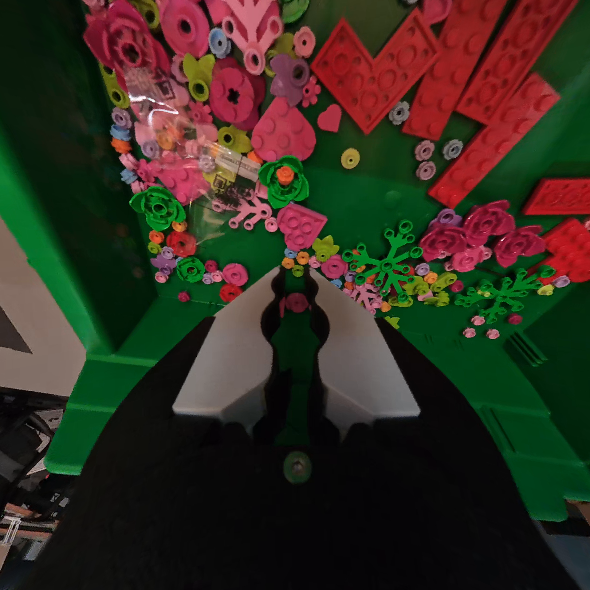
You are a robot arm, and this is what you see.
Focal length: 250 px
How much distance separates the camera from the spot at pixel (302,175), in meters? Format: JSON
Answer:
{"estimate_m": 0.111}
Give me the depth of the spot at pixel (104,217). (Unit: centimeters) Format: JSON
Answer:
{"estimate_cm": 11.3}
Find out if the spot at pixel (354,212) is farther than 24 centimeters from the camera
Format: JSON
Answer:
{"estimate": false}
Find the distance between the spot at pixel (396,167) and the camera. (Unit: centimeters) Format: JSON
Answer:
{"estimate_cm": 11.2}
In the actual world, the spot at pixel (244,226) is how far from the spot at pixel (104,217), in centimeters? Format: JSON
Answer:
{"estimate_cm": 6.3}
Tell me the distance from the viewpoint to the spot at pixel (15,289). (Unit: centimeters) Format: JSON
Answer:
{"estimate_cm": 17.9}
